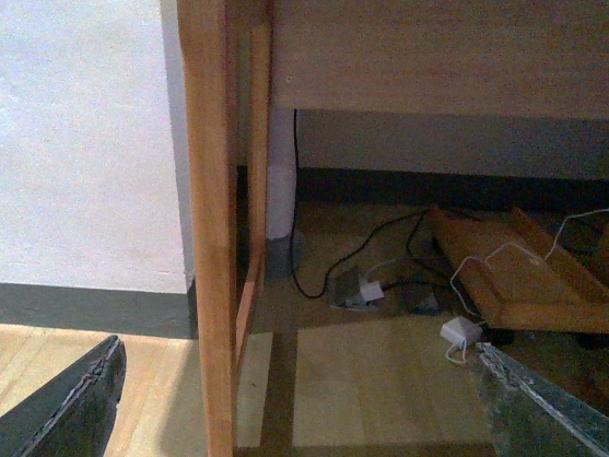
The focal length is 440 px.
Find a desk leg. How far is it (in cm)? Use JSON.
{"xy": [205, 27], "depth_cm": 32.1}
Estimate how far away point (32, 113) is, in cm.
64.4
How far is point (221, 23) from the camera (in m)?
0.320
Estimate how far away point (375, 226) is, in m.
1.397
